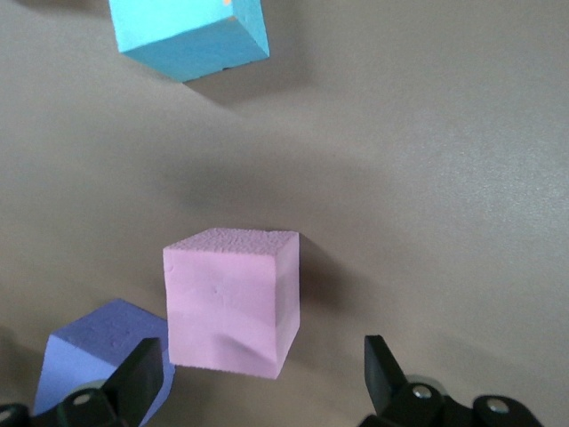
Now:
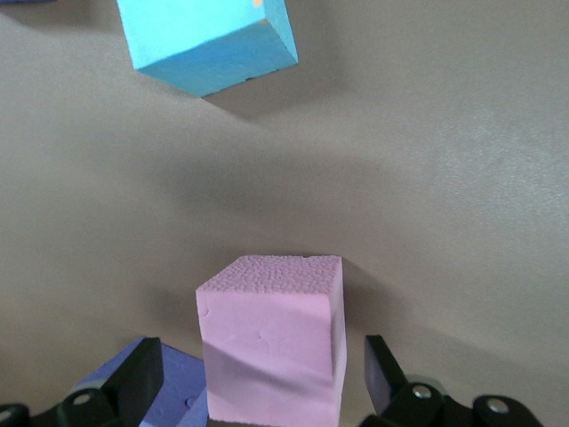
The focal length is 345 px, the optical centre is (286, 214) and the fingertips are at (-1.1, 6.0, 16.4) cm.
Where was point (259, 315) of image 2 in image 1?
[216, 272]
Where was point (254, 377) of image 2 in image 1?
[209, 327]
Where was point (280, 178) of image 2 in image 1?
[248, 159]
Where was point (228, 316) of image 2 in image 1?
[190, 272]
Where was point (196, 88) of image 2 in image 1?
[177, 74]
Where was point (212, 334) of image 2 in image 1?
[176, 287]
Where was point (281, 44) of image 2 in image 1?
[251, 39]
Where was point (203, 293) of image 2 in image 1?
[169, 251]
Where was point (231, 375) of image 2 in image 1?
[189, 325]
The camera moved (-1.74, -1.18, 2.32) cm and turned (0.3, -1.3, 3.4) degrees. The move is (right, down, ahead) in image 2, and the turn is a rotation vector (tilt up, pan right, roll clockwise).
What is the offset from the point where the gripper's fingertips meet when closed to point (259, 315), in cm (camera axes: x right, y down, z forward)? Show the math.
Match in image 1: (216, 272)
Lens distortion: small
Corrected for the turn = (216, 272) rotated by (-0.3, 1.3, -3.4) degrees = (228, 277)
Disparity in y = 277 - 315 = -38 px
Pixels from centre = 277 - 214 = 63 px
Depth = (focal length · move down - pixels from centre · move ahead) / disparity = (345 · (-1.18) - 63 · 2.32) / (-38) = (-407.1 - 146.16) / (-38) = -553.26 / (-38) = 14.6 cm
Right of the camera = (x - centre x) · depth / focal length = (259 - 286) · 14.6 / 345 = -1.1 cm
Down from the camera = (y - centre y) · depth / focal length = (315 - 214) · 14.6 / 345 = 4.3 cm
From the fingertips = (right, down, depth) - fingertips = (-1.1, 4.3, 14.6) - (-1.1, 6.0, 16.4) = (0.0, -1.7, -1.8) cm
Is that point where the fingertips would close? no
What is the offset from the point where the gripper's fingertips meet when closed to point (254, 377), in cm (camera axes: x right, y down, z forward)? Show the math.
Match in image 1: (209, 327)
Lens distortion: small
Corrected for the turn = (209, 327) rotated by (-0.3, 1.3, -3.4) degrees = (224, 333)
Disparity in y = 333 - 377 = -44 px
Pixels from centre = 333 - 214 = 119 px
Depth = (focal length · move down - pixels from centre · move ahead) / disparity = (345 · (-1.18) - 119 · 2.32) / (-44) = (-407.1 - 276.08) / (-44) = -683.18 / (-44) = 15.5 cm
Right of the camera = (x - centre x) · depth / focal length = (254 - 286) · 15.5 / 345 = -1.4 cm
Down from the camera = (y - centre y) · depth / focal length = (377 - 214) · 15.5 / 345 = 7.3 cm
From the fingertips = (right, down, depth) - fingertips = (-1.4, 7.3, 15.5) - (-1.1, 6.0, 16.4) = (-0.3, 1.3, -0.9) cm
Is that point where the fingertips would close? maybe
